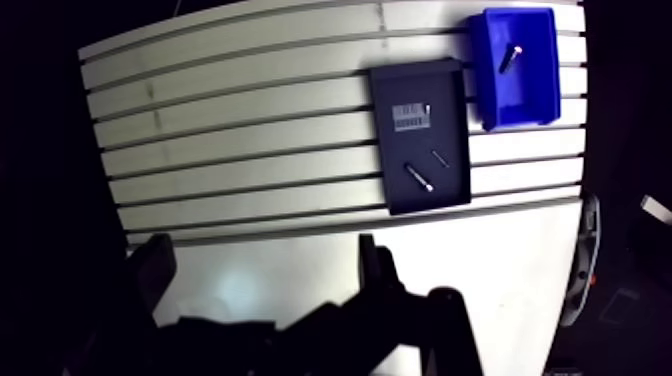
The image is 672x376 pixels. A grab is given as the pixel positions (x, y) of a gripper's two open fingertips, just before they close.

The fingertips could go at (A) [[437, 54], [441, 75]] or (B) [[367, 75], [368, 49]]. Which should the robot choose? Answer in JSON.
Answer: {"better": "A", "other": "finger_hits_object"}

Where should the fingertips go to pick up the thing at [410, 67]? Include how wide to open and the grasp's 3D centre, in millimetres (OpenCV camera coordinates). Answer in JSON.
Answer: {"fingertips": [[428, 78], [429, 53]], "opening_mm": 35, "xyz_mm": [131, -180, 487]}

